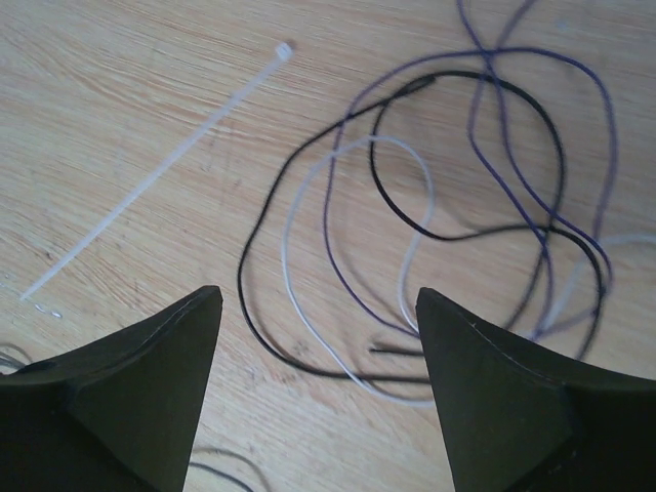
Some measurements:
Give the range difference of the spot at pixel (149, 233) relative to the spot at pixel (535, 218).
[a] 21.2 centimeters
[b] 10.9 centimeters
[c] 2.9 centimeters
[d] 5.6 centimeters
d
At what distance from the camera does the spot at pixel (522, 440) appear?
[a] 7.3 centimeters
[b] 11.2 centimeters
a
At what distance from the camera does the spot at pixel (563, 320) appear?
[a] 33.6 centimeters
[b] 19.6 centimeters
b
Camera distance of the spot at pixel (473, 240)?
[a] 38.1 centimeters
[b] 20.4 centimeters
[c] 11.0 centimeters
b
Which sits further from the lens, the spot at pixel (404, 59) or the spot at pixel (187, 384)?
[a] the spot at pixel (187, 384)
[b] the spot at pixel (404, 59)
b
Calculate the distance from the spot at pixel (473, 240) to the spot at pixel (563, 320).
[a] 5.8 centimeters
[b] 3.3 centimeters
[c] 10.4 centimeters
[d] 1.8 centimeters
a
Any idea how far the spot at pixel (522, 440) is from the spot at pixel (404, 59)?
[a] 18.7 centimeters
[b] 10.0 centimeters
[c] 34.9 centimeters
a
